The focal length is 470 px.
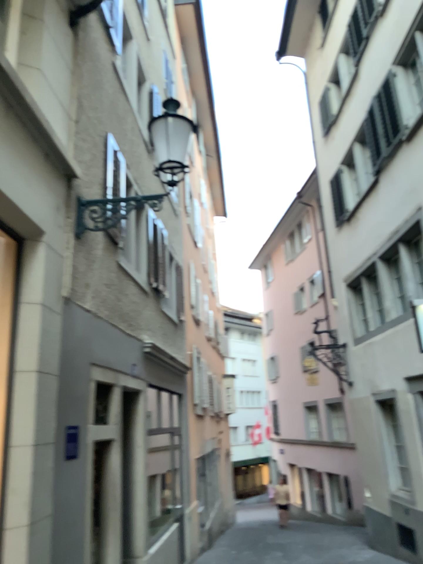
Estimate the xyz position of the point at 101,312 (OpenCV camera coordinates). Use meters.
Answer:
(-1.14, 0.33, 4.80)

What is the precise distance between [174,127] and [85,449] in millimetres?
3185

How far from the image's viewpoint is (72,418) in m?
4.14

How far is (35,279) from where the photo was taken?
3.72 metres

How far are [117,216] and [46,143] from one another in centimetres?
105

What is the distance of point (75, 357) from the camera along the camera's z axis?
4.28 metres

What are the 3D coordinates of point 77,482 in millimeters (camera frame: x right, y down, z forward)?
(-1194, 1783, 4121)

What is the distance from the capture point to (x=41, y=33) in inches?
171

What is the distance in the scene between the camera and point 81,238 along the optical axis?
15.0 ft

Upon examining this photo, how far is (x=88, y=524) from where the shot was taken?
169 inches

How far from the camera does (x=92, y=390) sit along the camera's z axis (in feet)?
15.3

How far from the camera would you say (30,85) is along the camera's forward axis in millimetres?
3936

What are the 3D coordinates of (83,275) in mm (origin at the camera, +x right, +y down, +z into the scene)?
(-1258, -49, 4566)

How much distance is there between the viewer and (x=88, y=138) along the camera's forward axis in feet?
16.0
